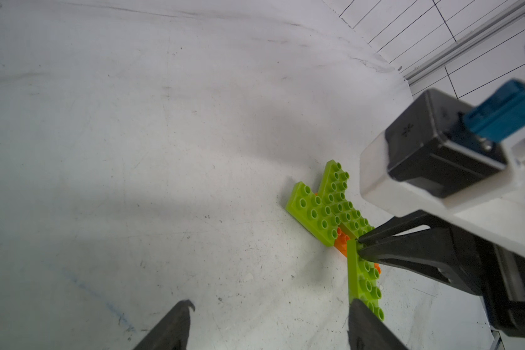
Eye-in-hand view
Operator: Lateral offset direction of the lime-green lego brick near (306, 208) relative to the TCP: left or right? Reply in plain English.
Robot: The side of the gripper that the lime-green lego brick near (306, 208) is on is the right.
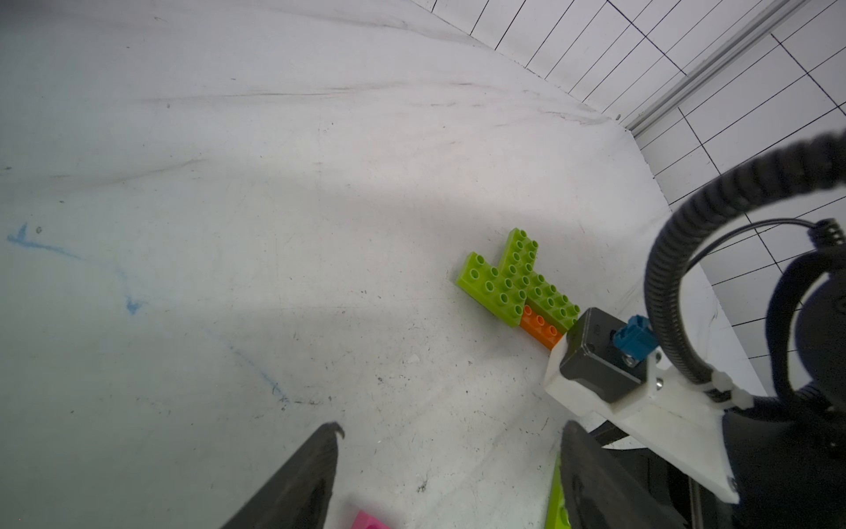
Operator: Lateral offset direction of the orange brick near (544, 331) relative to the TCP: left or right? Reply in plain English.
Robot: The side of the gripper that the orange brick near (544, 331) is on is the right.
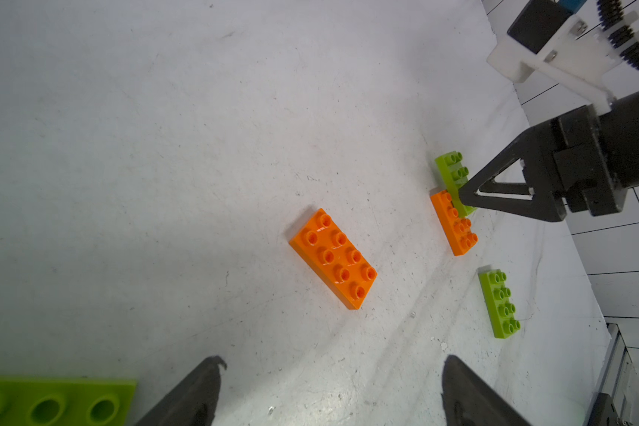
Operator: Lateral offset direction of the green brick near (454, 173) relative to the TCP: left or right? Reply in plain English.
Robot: The side of the gripper that the green brick near (454, 173) is on is the right.
